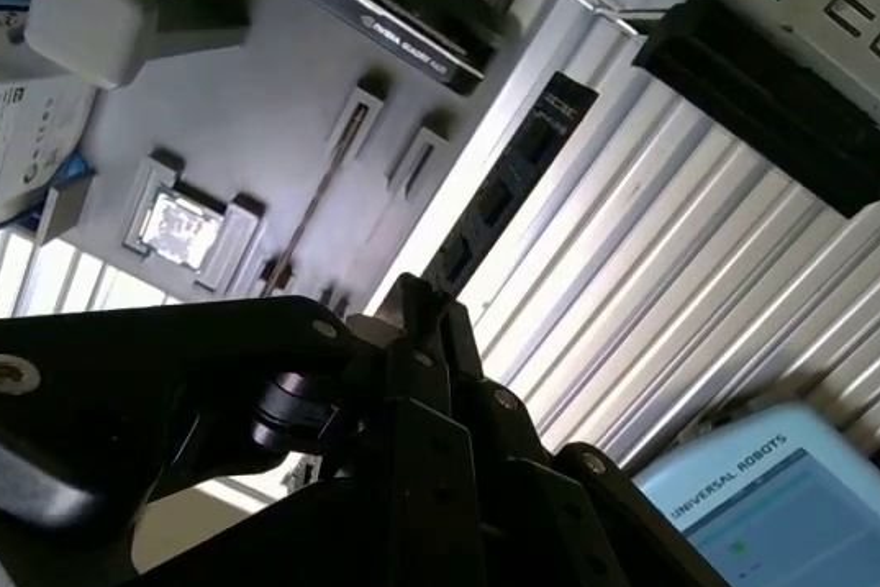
Compared to 6 centimetres, is the square silver processor chip wider?
1: Yes
2: No

2: No

what is distance of the square silver processor chip to the camera
1: 61.9 centimetres
2: 34.1 centimetres
3: 112.1 centimetres
4: 18.8 centimetres

2: 34.1 centimetres

